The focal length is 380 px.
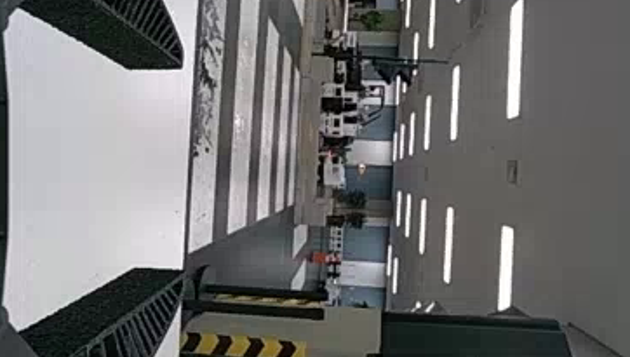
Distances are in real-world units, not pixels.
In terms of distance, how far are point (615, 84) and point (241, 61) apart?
2.749m

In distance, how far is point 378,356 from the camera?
150.3 centimetres

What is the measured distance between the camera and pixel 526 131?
3645 millimetres

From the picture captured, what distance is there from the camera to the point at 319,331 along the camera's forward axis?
2.490 m

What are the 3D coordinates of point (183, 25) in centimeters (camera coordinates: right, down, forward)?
(-20.5, -23.9, 58.6)

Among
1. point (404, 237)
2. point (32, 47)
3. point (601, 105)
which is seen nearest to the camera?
point (32, 47)

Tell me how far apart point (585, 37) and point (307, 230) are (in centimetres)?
688.0

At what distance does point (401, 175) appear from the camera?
10.419 m

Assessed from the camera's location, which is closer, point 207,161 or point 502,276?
point 207,161

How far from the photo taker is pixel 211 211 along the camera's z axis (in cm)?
276.2

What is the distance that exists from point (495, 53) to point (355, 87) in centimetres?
476.4

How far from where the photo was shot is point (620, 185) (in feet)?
7.598

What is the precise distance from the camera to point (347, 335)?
2448 mm

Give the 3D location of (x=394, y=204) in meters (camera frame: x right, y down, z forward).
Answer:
(2.293, 0.750, 10.924)

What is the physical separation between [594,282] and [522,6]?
288.9 centimetres

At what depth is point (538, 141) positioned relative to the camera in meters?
3.395

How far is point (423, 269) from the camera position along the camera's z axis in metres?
8.260

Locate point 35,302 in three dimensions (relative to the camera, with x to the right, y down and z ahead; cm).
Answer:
(-25.0, 11.1, 34.6)

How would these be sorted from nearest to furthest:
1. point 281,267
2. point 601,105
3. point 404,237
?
1. point 601,105
2. point 281,267
3. point 404,237

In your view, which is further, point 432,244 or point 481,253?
point 432,244

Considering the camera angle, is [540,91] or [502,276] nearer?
[540,91]

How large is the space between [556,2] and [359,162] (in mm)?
7875

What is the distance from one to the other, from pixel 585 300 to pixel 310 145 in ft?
17.374
